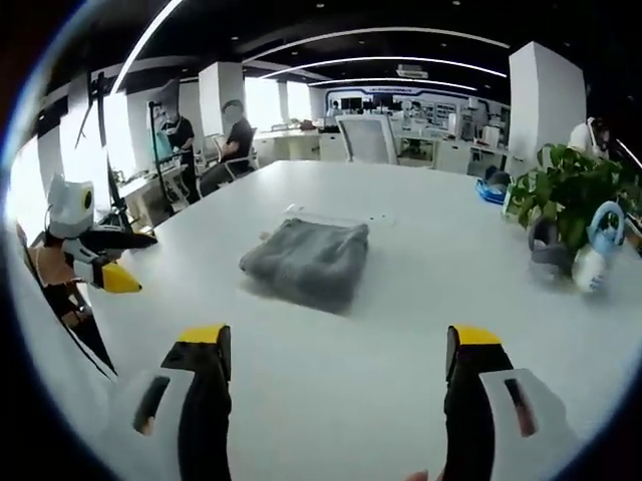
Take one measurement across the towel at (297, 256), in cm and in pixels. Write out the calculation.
Real size ≈ 19.1 cm
Edges: (255, 247), (362, 271)
Size in pixels = √((362 − 255)² + (271 − 247)²) = 110 px
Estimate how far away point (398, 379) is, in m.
0.191
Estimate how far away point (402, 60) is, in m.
4.219
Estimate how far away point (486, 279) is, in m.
0.305
